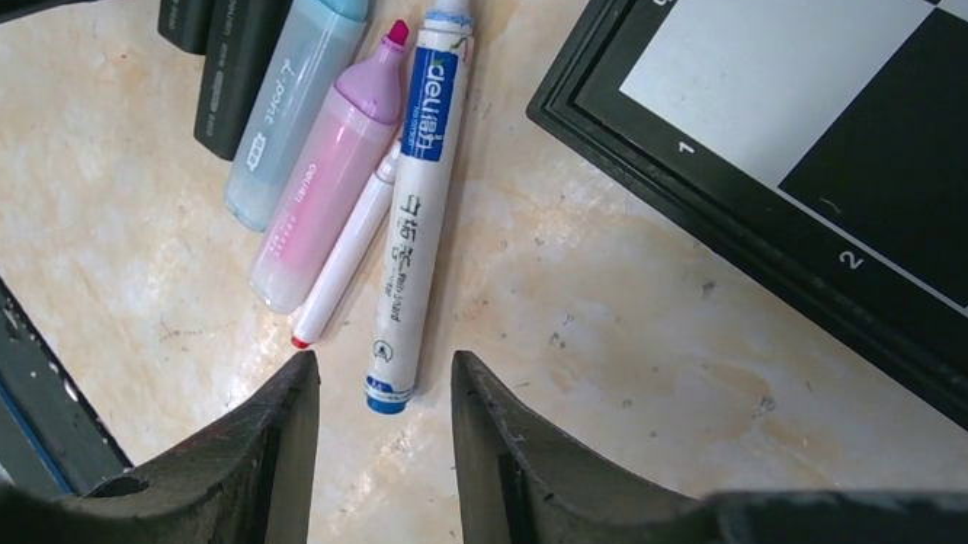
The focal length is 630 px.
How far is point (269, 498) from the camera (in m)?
0.081
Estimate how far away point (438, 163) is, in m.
0.168
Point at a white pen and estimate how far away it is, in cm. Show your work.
Position in the image: (442, 48)
Opposite edges: (399, 164), (449, 173)
Size in pixels = sqrt((449 - 399)**2 + (173 - 164)**2) = 51 px
Real size ~ 1.4 cm
Depth = focal length * real size / size in pixels = 630 * 1.4 / 51 = 17.3 cm
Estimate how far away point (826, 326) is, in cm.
11.7
